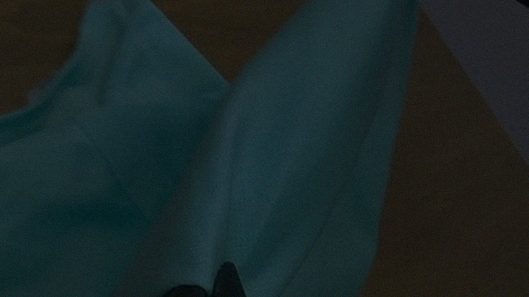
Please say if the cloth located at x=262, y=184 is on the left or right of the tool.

Right.

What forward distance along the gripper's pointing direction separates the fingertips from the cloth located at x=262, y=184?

27 millimeters.

